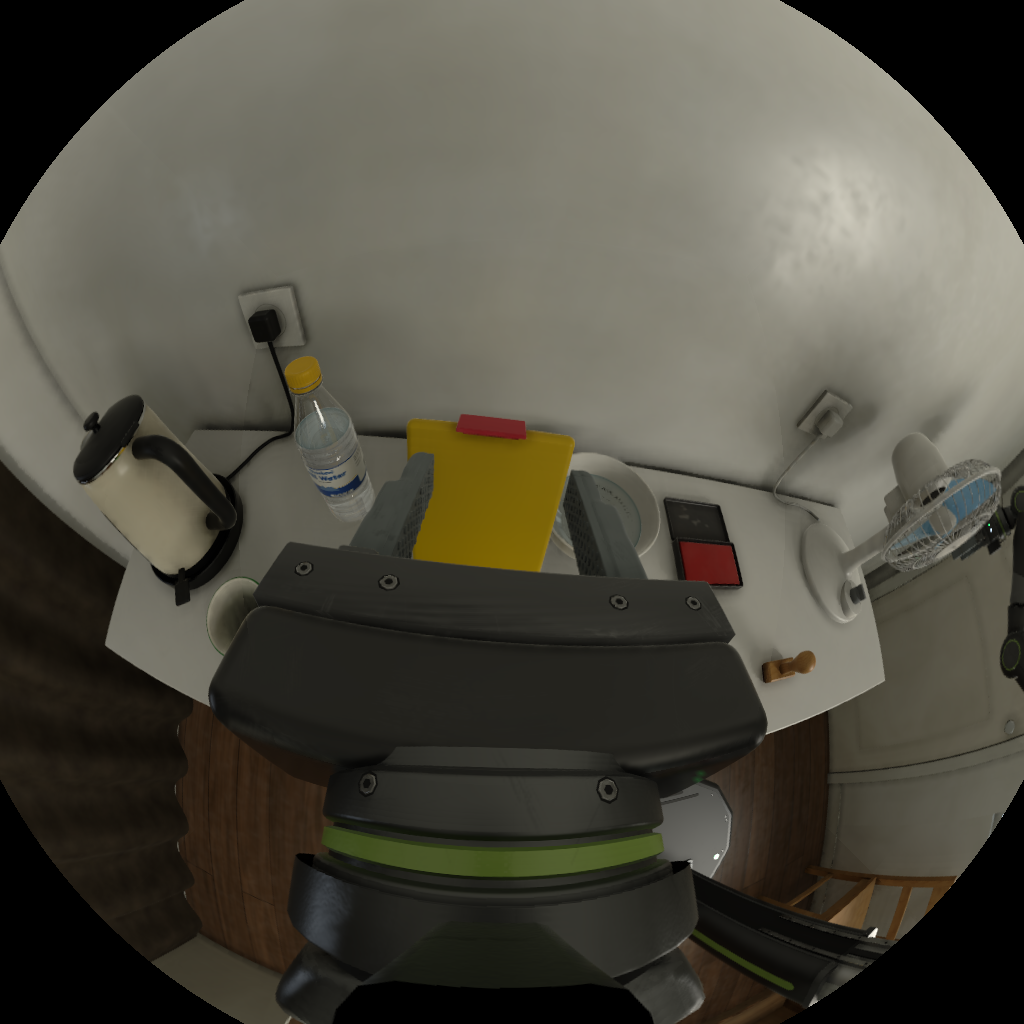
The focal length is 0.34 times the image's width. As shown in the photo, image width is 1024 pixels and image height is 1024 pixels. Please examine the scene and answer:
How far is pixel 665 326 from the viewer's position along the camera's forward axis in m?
0.326

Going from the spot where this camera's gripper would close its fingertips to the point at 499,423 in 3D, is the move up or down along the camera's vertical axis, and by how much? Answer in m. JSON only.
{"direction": "up", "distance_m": 0.042}

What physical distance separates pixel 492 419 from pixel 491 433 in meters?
0.019

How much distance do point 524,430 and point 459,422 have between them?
0.136 ft

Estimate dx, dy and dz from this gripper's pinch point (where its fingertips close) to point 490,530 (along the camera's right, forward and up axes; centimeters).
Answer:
(-1.2, 11.6, -3.0)

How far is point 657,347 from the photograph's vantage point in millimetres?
351

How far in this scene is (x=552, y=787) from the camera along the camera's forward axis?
0.109 ft

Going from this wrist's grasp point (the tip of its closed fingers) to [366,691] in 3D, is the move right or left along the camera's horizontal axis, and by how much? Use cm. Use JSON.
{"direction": "left", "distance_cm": 1.8}

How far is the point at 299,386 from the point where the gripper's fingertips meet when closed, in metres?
0.209

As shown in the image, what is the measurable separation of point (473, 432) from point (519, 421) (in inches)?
1.41

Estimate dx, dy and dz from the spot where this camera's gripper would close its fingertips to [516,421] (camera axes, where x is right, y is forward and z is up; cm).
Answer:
(0.8, 6.4, 4.5)

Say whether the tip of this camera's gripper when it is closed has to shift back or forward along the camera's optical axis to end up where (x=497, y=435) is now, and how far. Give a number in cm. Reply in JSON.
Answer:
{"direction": "forward", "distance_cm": 4.8}

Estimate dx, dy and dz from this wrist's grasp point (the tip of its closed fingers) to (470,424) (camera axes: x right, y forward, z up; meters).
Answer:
(-0.021, 0.051, 0.040)

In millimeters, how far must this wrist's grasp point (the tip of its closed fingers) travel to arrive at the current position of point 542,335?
267

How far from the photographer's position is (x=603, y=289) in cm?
29.9

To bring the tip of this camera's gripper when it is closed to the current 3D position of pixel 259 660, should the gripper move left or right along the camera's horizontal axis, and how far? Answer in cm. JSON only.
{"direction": "left", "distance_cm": 3.9}

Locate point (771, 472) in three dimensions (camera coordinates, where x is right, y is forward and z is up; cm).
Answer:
(48.0, 51.8, 7.3)

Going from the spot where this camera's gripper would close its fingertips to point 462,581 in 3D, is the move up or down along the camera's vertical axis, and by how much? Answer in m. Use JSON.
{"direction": "down", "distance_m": 0.030}

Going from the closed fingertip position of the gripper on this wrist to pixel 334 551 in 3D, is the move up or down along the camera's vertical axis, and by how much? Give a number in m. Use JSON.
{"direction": "down", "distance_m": 0.025}

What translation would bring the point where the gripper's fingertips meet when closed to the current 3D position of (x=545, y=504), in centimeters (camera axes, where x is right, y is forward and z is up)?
(3.1, 10.0, -1.0)
